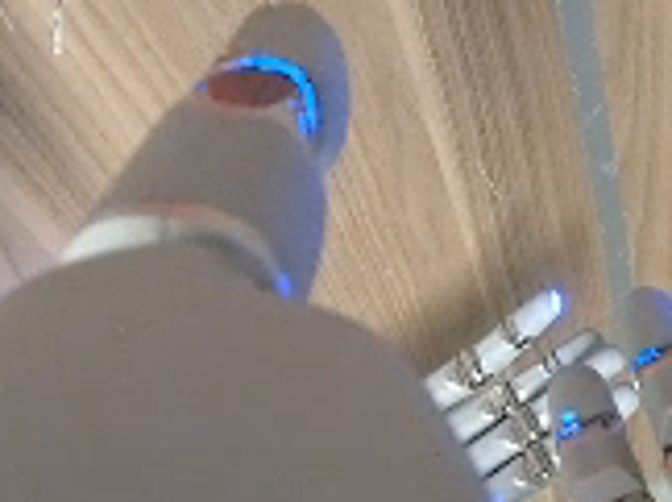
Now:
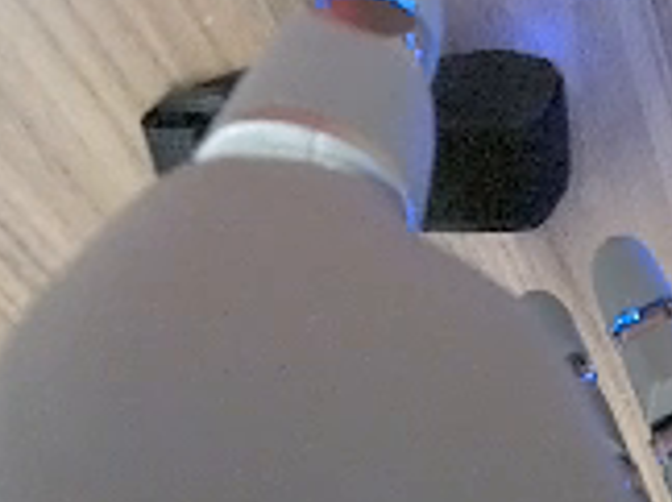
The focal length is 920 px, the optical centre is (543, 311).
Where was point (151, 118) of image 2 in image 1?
out of view
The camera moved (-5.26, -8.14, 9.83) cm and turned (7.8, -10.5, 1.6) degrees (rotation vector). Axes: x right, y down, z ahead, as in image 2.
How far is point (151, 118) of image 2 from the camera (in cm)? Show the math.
Match in image 1: out of view, so can't triangulate
Depth by eye ≈ 19.7 cm
